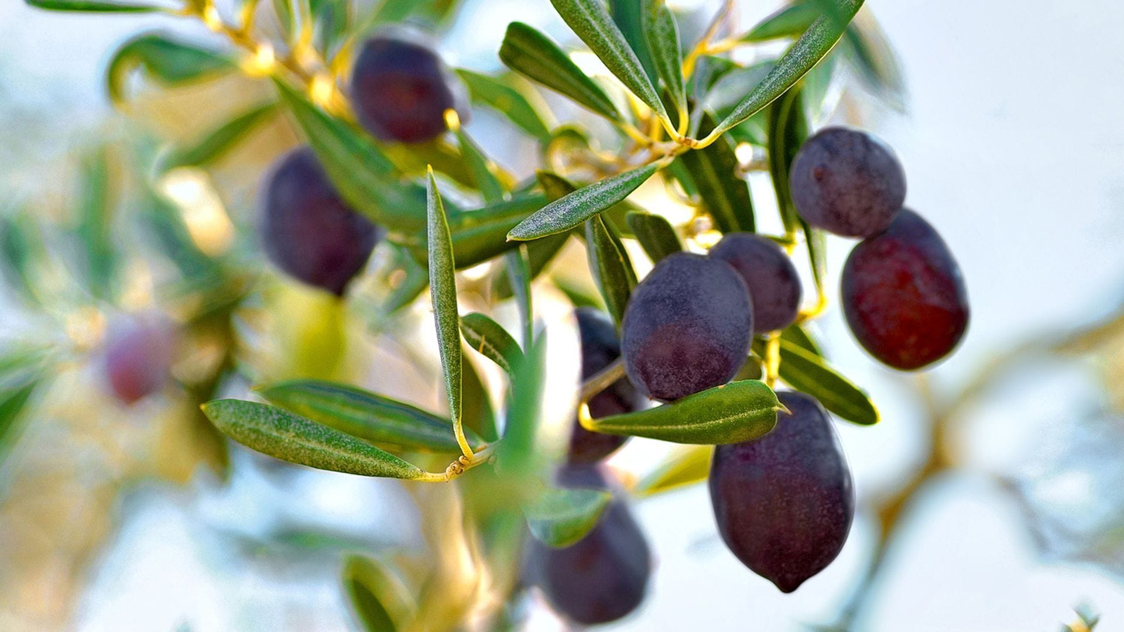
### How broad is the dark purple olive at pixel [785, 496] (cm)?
1.8

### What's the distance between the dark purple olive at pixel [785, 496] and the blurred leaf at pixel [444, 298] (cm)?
5.0

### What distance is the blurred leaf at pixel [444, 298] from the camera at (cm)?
17.0

